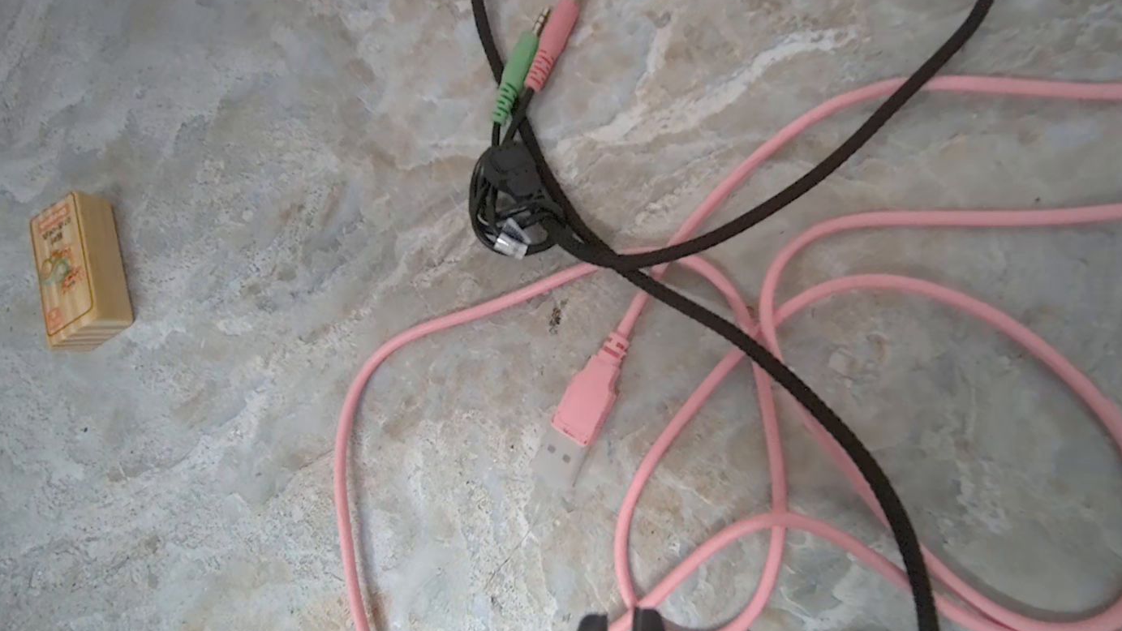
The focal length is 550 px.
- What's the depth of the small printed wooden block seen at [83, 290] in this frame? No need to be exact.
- The camera is 23 cm from the small printed wooden block seen at [83, 290].
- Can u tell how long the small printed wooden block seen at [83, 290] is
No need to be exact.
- Looks like 6 cm.
